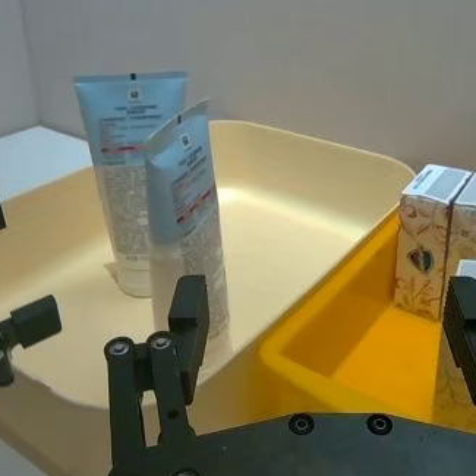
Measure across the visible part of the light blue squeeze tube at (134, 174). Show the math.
True span ≈ 17.3 cm
Edge pixels: (130, 73), (140, 296)
Apparent span = √((140 − 130)² + (296 − 73)²) = 223 px
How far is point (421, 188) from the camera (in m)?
0.41
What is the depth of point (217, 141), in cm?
60.1
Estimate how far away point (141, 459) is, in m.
0.11
